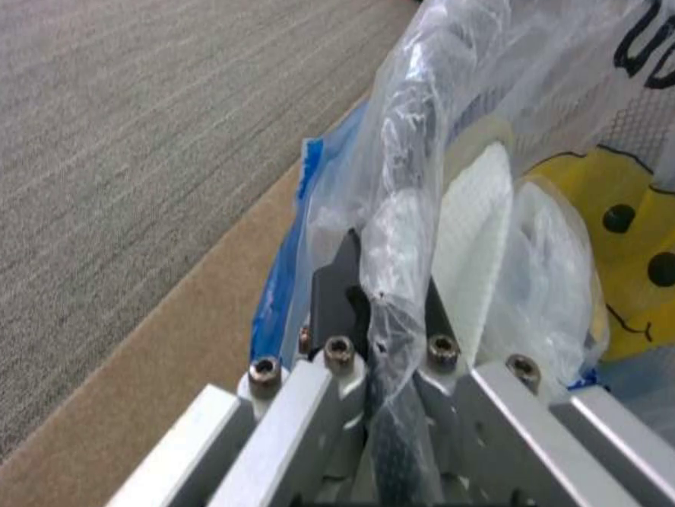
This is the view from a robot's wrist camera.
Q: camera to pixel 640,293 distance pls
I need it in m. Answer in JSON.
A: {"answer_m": 0.190}
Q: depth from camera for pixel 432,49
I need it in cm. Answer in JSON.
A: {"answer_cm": 12.3}
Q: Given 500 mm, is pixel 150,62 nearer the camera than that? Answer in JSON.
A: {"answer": false}
